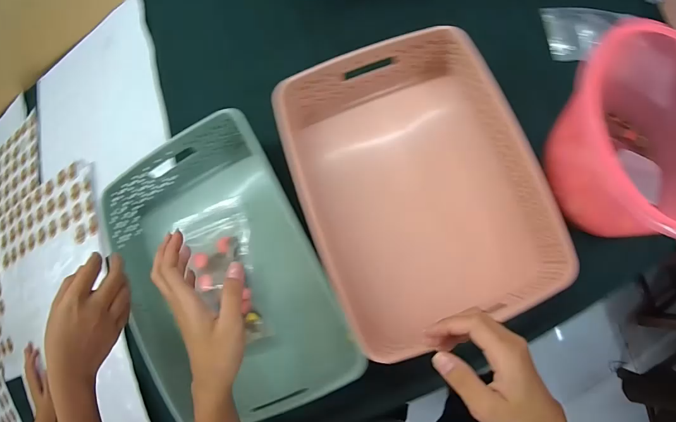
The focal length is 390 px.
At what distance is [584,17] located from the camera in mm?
434

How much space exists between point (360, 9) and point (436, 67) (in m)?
0.196

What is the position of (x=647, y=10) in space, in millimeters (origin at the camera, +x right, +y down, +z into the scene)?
(541, -352, 455)

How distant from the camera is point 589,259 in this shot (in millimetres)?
386

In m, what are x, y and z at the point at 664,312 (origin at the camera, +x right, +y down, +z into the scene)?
(1.063, 0.379, 0.926)

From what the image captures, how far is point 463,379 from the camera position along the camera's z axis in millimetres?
234

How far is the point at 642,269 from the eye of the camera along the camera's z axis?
95.8 centimetres

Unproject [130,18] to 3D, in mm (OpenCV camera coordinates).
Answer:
(-407, -343, 590)

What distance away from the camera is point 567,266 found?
1.069ft

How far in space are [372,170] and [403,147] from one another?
0.046 metres

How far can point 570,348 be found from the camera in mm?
1090

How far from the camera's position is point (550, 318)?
15.03 inches

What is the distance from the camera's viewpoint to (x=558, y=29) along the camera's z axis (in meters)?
0.436

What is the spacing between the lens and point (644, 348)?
951 millimetres
